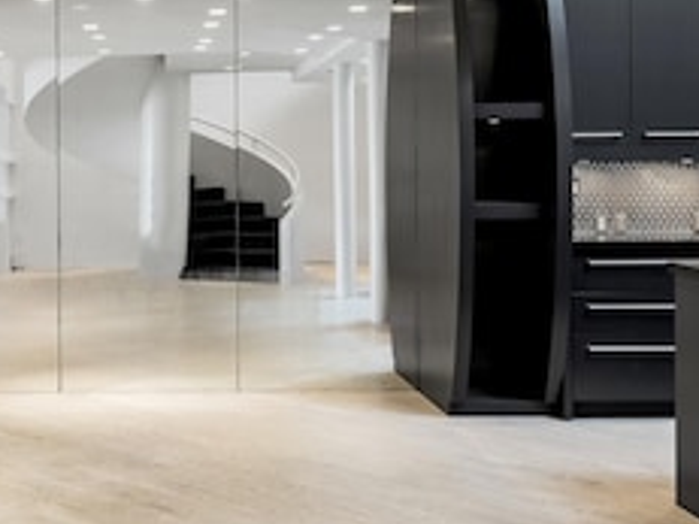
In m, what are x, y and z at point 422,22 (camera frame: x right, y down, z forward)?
(0.43, -1.53, 6.20)

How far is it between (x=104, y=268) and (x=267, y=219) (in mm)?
1177

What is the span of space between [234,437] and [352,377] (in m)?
1.62

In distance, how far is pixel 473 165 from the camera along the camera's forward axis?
5824 mm

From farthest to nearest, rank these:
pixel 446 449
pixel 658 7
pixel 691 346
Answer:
pixel 658 7 → pixel 446 449 → pixel 691 346

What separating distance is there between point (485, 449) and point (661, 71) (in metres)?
2.62

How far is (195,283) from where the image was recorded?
6521mm

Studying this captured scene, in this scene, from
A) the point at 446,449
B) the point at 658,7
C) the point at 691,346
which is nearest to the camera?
the point at 691,346

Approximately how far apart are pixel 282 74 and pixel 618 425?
9.70ft

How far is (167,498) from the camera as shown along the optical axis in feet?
13.7

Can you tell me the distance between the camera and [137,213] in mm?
6441

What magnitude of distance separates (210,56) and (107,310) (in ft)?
6.21

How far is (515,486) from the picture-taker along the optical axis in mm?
4707

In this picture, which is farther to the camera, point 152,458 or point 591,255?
point 591,255

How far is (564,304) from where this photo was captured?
5892 mm

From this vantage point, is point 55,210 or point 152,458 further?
point 55,210

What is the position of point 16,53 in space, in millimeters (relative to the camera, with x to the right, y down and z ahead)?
(-2254, -1419, 6075)

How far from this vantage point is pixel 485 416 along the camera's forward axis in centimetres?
598

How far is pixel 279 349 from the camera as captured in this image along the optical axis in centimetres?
668

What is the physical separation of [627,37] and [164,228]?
10.3ft

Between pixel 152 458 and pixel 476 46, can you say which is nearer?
pixel 152 458

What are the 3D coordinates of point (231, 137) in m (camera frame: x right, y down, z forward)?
(-0.82, -0.85, 6.41)

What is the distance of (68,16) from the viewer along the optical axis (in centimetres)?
602
